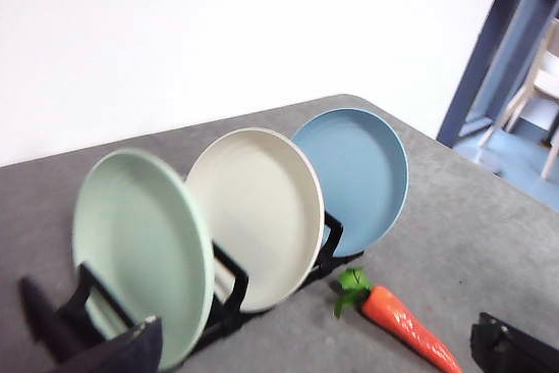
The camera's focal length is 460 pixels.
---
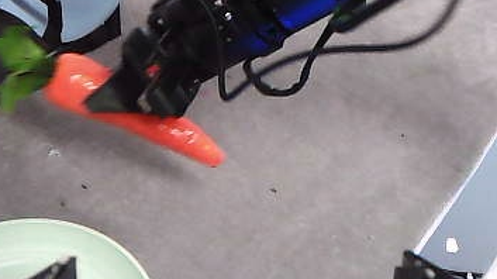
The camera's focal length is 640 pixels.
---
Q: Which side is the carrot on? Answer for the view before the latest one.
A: right
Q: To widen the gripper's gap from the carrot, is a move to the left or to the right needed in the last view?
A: right
